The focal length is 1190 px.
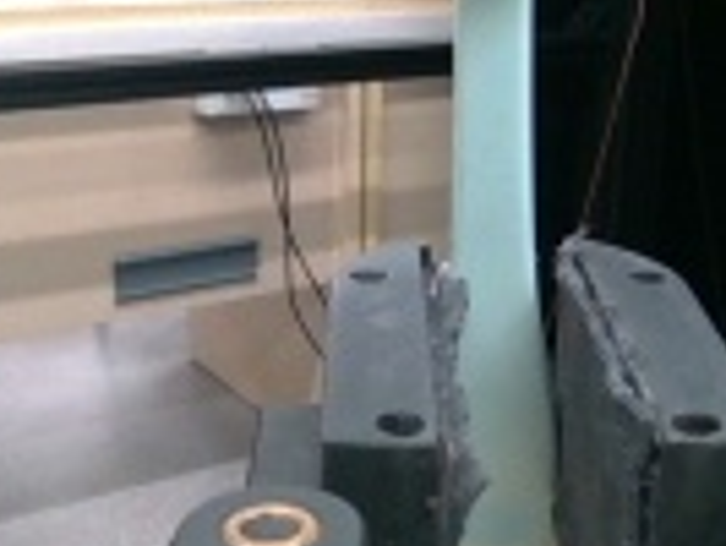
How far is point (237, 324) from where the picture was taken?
2.169m

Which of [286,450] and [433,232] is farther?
[433,232]

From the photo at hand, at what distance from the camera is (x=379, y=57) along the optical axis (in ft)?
4.499

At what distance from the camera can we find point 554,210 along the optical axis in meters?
1.578

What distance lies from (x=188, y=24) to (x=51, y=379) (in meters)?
1.224

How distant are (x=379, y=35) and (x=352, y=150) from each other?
0.388 metres

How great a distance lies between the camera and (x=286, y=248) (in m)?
1.773

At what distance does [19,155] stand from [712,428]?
1.530 m

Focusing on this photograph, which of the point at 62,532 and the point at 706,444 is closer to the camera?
the point at 706,444

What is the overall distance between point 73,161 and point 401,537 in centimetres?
154.3

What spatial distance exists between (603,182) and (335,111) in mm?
417

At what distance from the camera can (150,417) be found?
217.7 centimetres

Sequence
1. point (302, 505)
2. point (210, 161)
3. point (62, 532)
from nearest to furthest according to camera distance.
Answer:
1. point (302, 505)
2. point (210, 161)
3. point (62, 532)

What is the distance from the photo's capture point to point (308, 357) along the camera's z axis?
1.946 metres

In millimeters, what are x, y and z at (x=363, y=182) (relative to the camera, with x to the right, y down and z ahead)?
(1, -136, 1805)

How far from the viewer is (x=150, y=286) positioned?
167.6 cm

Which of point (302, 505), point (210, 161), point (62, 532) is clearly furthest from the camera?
point (62, 532)

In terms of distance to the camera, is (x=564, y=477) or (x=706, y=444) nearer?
(x=706, y=444)

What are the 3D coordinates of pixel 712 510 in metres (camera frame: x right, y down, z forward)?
(0.023, 0.016, 0.078)

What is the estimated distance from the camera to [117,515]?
1853 millimetres

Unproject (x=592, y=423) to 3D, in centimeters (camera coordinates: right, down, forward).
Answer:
(1.8, 1.1, 9.0)

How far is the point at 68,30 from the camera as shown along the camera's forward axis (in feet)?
4.206
